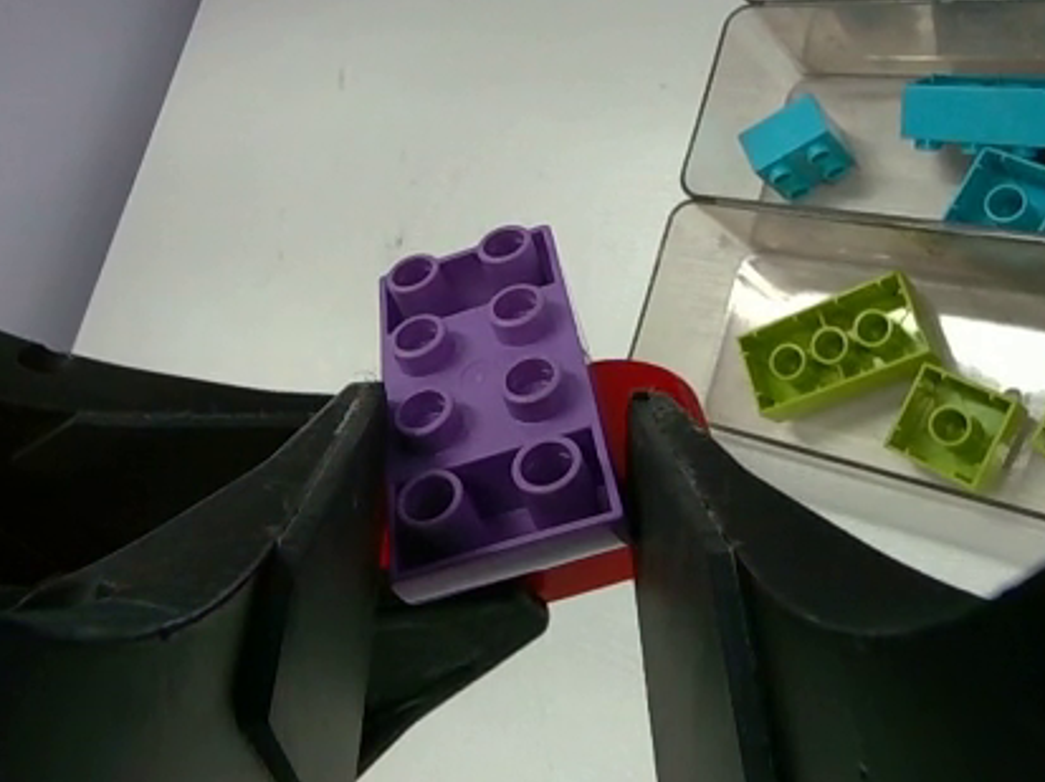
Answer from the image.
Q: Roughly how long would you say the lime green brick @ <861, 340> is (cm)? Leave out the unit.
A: 6.4
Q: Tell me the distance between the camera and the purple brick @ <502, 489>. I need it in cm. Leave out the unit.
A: 13.5
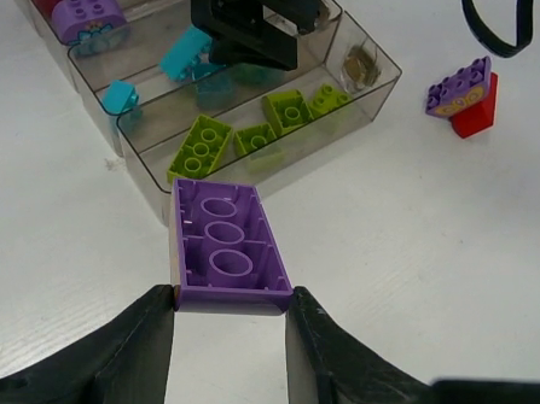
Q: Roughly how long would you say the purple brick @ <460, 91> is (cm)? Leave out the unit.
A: 6.2
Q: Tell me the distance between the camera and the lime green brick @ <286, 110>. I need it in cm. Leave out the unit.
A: 41.4
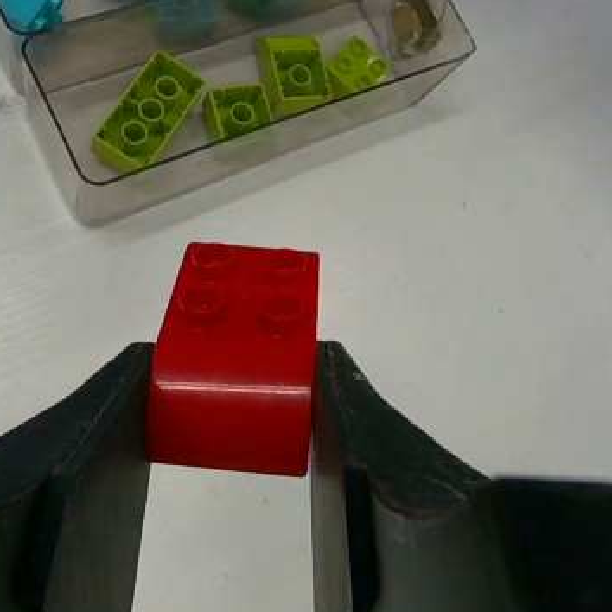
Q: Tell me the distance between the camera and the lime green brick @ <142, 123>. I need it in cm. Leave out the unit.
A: 35.0
